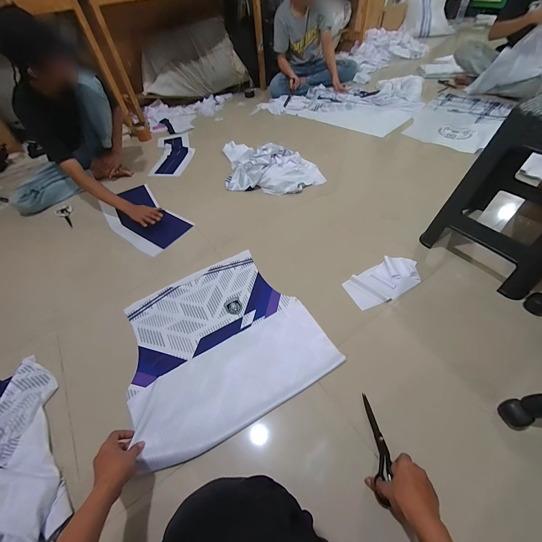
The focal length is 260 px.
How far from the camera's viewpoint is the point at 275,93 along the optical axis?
202.6 cm

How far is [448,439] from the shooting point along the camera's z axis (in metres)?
0.666

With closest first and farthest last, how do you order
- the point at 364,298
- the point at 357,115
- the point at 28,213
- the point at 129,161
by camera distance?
the point at 364,298, the point at 28,213, the point at 129,161, the point at 357,115

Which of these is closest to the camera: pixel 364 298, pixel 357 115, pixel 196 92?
pixel 364 298

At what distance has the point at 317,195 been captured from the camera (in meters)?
1.200

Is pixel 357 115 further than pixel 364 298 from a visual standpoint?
Yes

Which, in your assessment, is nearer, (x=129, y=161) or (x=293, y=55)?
(x=129, y=161)

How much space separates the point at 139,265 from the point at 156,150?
79.8cm

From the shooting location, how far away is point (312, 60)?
1974 mm

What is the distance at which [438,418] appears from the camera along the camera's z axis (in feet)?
2.288

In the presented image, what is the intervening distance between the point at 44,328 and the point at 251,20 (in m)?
2.447

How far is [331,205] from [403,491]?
0.959 meters

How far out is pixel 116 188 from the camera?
1.359 meters

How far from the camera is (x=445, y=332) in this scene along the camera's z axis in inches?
30.75

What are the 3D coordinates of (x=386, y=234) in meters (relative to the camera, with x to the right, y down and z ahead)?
(0.459, -0.146, 1.024)

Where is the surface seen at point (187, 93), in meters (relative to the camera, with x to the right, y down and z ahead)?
(-0.650, -1.383, 2.005)

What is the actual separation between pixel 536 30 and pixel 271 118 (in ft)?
5.482

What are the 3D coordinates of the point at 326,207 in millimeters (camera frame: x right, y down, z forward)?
(244, -279, 1133)

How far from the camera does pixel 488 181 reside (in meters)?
0.969

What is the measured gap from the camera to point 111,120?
1.336 metres

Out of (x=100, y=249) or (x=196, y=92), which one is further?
(x=196, y=92)

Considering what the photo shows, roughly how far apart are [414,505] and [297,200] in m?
1.059

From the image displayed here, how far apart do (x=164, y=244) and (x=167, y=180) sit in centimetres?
48.4
